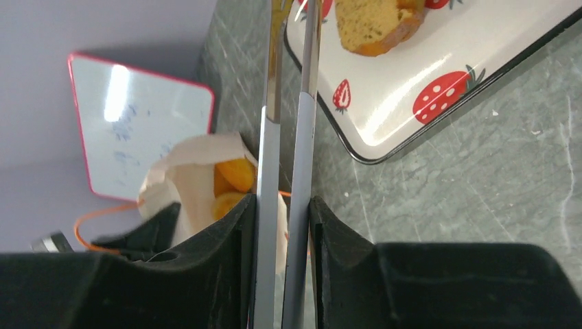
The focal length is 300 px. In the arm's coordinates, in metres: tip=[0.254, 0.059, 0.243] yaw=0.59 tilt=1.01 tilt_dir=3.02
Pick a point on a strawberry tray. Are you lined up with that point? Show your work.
Strawberry tray: at (390, 92)
Going straight down, the gripper lands at: (475, 139)
Error right in the image: about -0.097 m
Error up in the image: about 0.041 m
Image right, in the arm's axes = (cos(yaw), sin(yaw)) = (cos(0.59), sin(0.59)) = (0.831, 0.556)
Image up, in the arm's axes = (-sin(yaw), cos(yaw)) = (-0.556, 0.831)
Move = error right * image right + error up * image up = -0.097 * (0.831, 0.556) + 0.041 * (-0.556, 0.831) = (-0.103, -0.020) m
Target = tip + move = (0.254, 0.059) + (-0.103, -0.020) = (0.151, 0.039) m
Distance to move = sqrt((-0.103)^2 + (-0.020)^2) = 0.105 m
Lined up (within 0.02 m)? 0.105 >= 0.02, so no
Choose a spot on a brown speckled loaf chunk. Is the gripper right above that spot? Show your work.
Brown speckled loaf chunk: at (379, 23)
Going straight down, the gripper lands at: (475, 139)
Error right in the image: about -0.085 m
Error up in the image: about 0.110 m
Image right, in the arm's axes = (cos(yaw), sin(yaw)) = (cos(0.59), sin(0.59)) = (0.831, 0.556)
Image up, in the arm's axes = (-sin(yaw), cos(yaw)) = (-0.556, 0.831)
Move = error right * image right + error up * image up = -0.085 * (0.831, 0.556) + 0.110 * (-0.556, 0.831) = (-0.132, 0.044) m
Target = tip + move = (0.254, 0.059) + (-0.132, 0.044) = (0.122, 0.103) m
Distance to move = sqrt((-0.132)^2 + 0.044^2) = 0.139 m
Lined up (within 0.02 m)? 0.139 >= 0.02, so no
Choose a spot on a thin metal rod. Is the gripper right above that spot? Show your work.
Thin metal rod: at (294, 297)
Going straight down, the gripper lands at: (475, 139)
Error right in the image: about 0.034 m, after correcting for the viewing angle (in raw pixels, the point is left of the landing spot)
Error up in the image: about -0.024 m
Image right, in the arm's axes = (cos(yaw), sin(yaw)) = (cos(0.59), sin(0.59)) = (0.831, 0.556)
Image up, in the arm's axes = (-sin(yaw), cos(yaw)) = (-0.556, 0.831)
Move = error right * image right + error up * image up = 0.034 * (0.831, 0.556) + (-0.024) * (-0.556, 0.831) = (0.042, -0.001) m
Target = tip + move = (0.254, 0.059) + (0.042, -0.001) = (0.296, 0.058) m
Distance to move = sqrt(0.042^2 + (-0.001)^2) = 0.042 m
Lined up (within 0.02 m)? 0.042 >= 0.02, so no
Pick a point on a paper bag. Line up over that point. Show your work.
Paper bag: at (178, 181)
Going straight down, the gripper lands at: (475, 139)
Error right in the image: about -0.321 m
Error up in the image: about -0.091 m
Image right, in the arm's axes = (cos(yaw), sin(yaw)) = (cos(0.59), sin(0.59)) = (0.831, 0.556)
Image up, in the arm's axes = (-sin(yaw), cos(yaw)) = (-0.556, 0.831)
Move = error right * image right + error up * image up = -0.321 * (0.831, 0.556) + (-0.091) * (-0.556, 0.831) = (-0.216, -0.254) m
Target = tip + move = (0.254, 0.059) + (-0.216, -0.254) = (0.038, -0.195) m
Distance to move = sqrt((-0.216)^2 + (-0.254)^2) = 0.333 m
Lined up before the move (within 0.02 m)? 0.333 >= 0.02, so no
